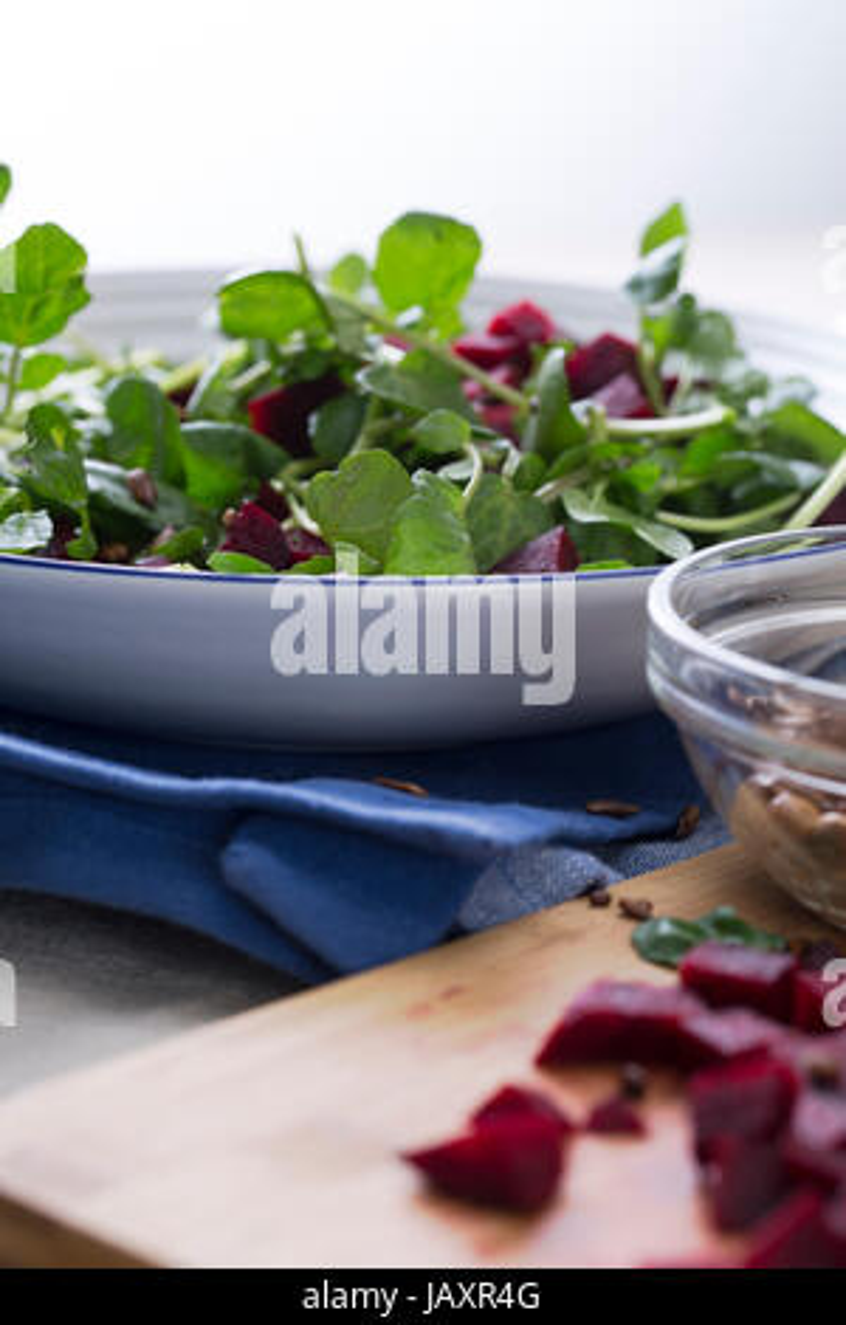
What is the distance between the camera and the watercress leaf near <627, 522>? ~543 millimeters
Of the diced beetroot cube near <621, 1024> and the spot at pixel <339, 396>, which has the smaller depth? The diced beetroot cube near <621, 1024>
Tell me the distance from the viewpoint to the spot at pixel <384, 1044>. ~418 millimeters
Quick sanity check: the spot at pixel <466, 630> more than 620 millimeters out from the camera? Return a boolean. False
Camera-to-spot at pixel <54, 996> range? ~464 millimeters
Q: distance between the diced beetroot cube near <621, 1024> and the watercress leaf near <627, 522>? ~154 millimeters
